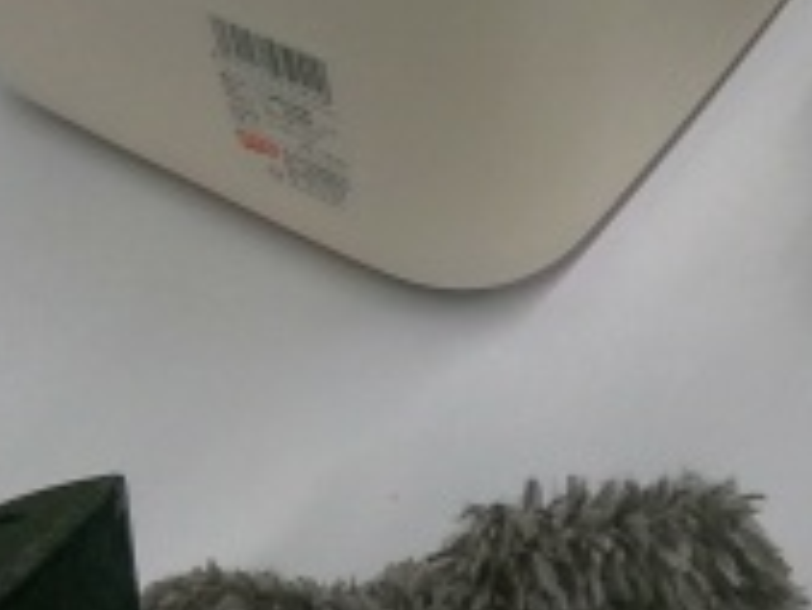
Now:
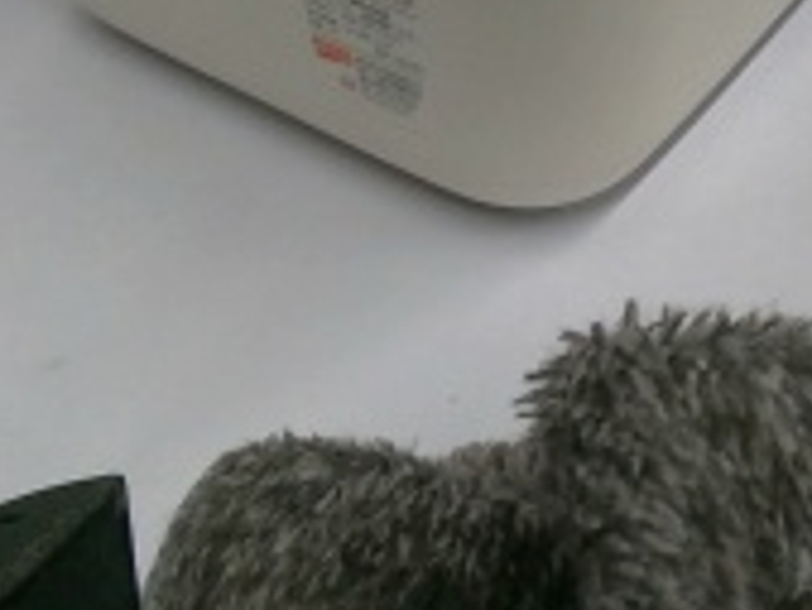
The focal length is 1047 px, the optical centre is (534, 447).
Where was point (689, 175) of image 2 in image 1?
[633, 243]
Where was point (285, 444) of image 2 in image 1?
[209, 581]
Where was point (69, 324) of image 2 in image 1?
[2, 426]
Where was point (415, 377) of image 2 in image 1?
[355, 471]
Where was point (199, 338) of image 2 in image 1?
[135, 437]
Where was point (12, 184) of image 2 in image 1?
out of view
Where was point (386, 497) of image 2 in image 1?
out of view
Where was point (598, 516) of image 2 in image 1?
out of view
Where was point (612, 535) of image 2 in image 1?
out of view
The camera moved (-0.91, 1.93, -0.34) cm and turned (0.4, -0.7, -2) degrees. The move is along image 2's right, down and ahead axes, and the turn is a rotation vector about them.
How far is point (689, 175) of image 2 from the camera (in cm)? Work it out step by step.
Match in image 1: (633, 243)
Lens distortion: small
With the camera's turn undone = (633, 243) rotated by (-0.4, 0.7, 2) degrees = (653, 254)
Parallax in y = 254 − 175 = 79 px
Pixels from centre = 254 − 447 = -193 px
Depth = (focal length × move down − pixels from centre × move ahead) ÷ parallax = (1047 × 1.93 − (-193) × (-0.34)) ÷ 79 = (2020.71 − 65.62) ÷ 79 = 1955.09 ÷ 79 = 24.7 cm
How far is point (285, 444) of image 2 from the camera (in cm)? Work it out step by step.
Match in image 1: (209, 581)
Lens distortion: small
With the camera's turn undone = (209, 581) rotated by (-0.4, 0.7, 2) degrees = (218, 577)
Parallax in y = 577 − 444 = 133 px
Pixels from centre = 577 − 447 = 130 px
Depth = (focal length × move down − pixels from centre × move ahead) ÷ parallax = (1047 × 1.93 − 130 × (-0.34)) ÷ 133 = (2020.71 − (-44.2)) ÷ 133 = 2064.91 ÷ 133 = 15.5 cm
